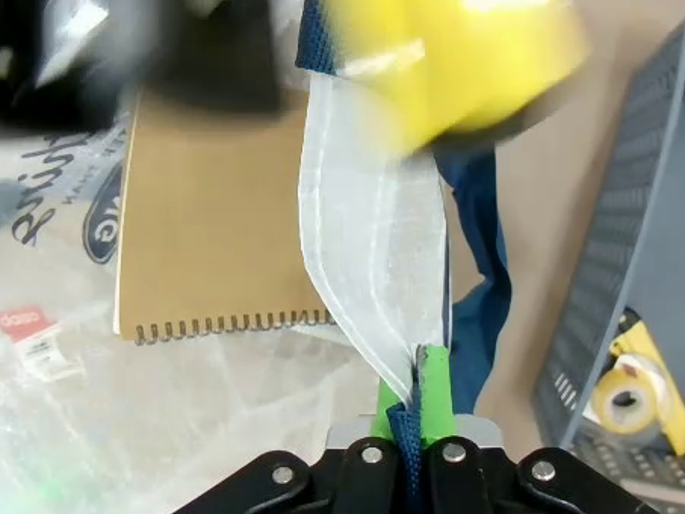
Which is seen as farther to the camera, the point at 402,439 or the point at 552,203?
the point at 552,203

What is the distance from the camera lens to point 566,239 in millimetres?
381

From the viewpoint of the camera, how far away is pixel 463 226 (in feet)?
1.211

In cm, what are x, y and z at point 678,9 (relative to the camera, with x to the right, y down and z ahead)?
(27.2, -19.8, 34.9)

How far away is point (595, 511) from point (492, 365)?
1.020ft

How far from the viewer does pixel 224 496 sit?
0.085m

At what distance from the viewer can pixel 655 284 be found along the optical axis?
1.242ft

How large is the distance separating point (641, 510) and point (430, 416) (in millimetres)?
49

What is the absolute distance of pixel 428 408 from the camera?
0.113 m

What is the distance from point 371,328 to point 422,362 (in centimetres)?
1.4

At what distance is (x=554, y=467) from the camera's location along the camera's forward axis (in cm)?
8.9

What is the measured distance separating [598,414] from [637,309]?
87 mm

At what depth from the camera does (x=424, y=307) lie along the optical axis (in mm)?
131

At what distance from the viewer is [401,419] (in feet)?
0.373

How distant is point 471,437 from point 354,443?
0.092ft

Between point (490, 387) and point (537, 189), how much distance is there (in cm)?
15.2

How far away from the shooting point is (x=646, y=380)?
353 mm

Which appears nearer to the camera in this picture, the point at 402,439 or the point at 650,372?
the point at 402,439

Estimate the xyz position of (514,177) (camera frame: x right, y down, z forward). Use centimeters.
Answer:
(12.6, -5.8, 38.2)

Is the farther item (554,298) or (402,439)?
(554,298)

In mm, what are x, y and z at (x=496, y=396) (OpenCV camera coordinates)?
(116, 107, 392)
